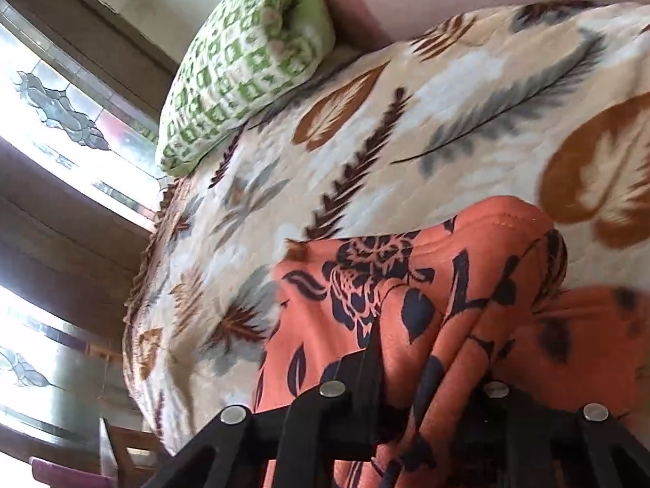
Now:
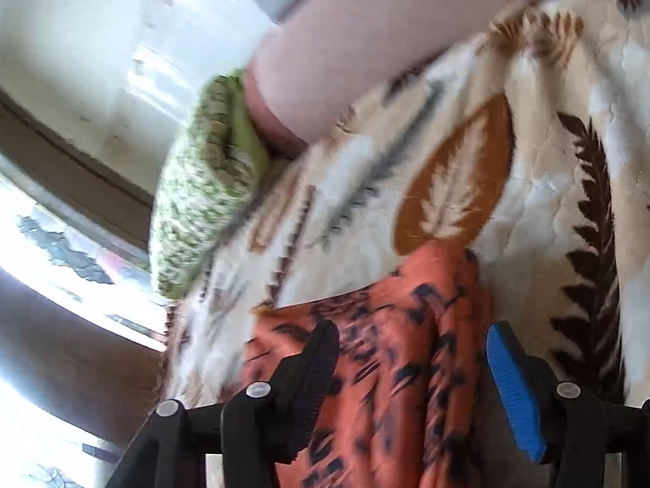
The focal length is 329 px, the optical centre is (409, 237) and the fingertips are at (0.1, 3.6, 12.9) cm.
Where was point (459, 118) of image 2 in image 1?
[634, 89]
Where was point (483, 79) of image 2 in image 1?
out of view
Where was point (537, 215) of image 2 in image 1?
out of view
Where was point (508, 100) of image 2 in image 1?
out of view
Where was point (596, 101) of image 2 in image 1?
out of view
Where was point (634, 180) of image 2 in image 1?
out of view
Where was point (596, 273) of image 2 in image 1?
out of view
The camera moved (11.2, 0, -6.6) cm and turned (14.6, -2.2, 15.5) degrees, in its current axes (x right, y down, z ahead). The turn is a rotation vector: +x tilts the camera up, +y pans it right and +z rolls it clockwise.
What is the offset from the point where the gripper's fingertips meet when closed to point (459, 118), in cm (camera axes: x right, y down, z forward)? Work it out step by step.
Same point in image 1: (634, 89)
Lens distortion: too large to triangulate
Depth ≈ 29.1 cm
Right of the camera ≈ 4.7 cm
Down from the camera ≈ -11.2 cm
Offset = (right, down, depth) - fingertips = (4.7, -11.2, 29.1) - (0.1, 3.6, 12.9) = (4.6, -14.8, 16.2) cm
If I closed now, would that point be between the fingertips? no
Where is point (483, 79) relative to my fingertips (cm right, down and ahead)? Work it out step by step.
Same point in image 1: out of view, so can't triangulate
Depth ≈ 28.8 cm
Right of the camera ≈ 7.2 cm
Down from the camera ≈ -15.4 cm
Offset = (right, down, depth) - fingertips = (7.2, -15.4, 28.8) - (0.1, 3.6, 12.9) = (7.1, -19.0, 15.9) cm
If I closed now, would that point be between the fingertips? no
